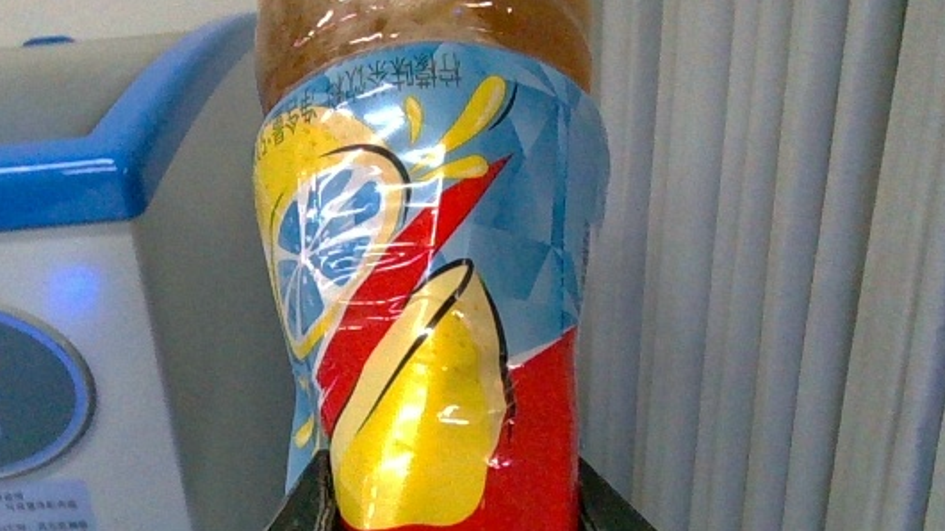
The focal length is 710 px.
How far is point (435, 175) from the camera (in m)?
0.083
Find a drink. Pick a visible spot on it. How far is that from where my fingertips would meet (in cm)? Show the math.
Where the fingertips would meet: pixel (441, 478), depth ~ 10.0 cm
Drink: pixel (430, 157), depth ~ 8.3 cm
Ahead = object depth - fingertip depth = 8.3 - 10.0 = -1.7 cm
Right of the fingertips ~ -0.3 cm
Down from the fingertips ~ -4.1 cm
Straight-line distance = sqrt(ahead**2 + right**2 + down**2) = sqrt((-1.7)**2 + (-0.3)**2 + (-4.1)**2) = 4.4 cm
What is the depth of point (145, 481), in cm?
28.6
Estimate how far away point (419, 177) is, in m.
0.083
